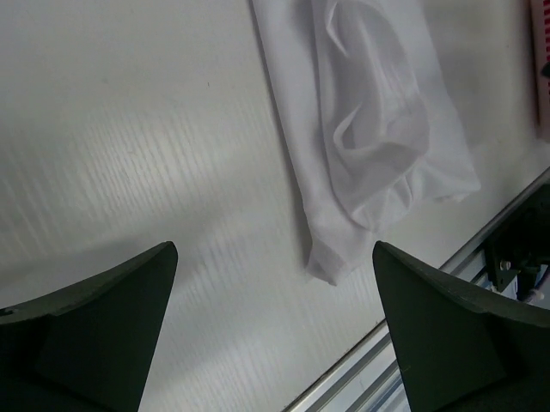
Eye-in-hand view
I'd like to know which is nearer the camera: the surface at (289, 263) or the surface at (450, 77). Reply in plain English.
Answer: The surface at (289, 263) sits closer.
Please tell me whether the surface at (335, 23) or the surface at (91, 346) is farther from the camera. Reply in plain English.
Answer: The surface at (335, 23) is farther.
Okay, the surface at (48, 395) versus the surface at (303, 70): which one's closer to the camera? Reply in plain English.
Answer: The nearer one is the surface at (48, 395).
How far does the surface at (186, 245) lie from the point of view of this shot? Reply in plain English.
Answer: Roughly 7.4 inches.
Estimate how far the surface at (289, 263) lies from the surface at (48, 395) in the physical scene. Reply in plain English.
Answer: They're about 6.6 inches apart.
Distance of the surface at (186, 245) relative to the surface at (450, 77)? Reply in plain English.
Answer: My estimate is 11.8 inches.
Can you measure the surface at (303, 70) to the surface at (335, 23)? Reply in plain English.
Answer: Around 1.3 inches.
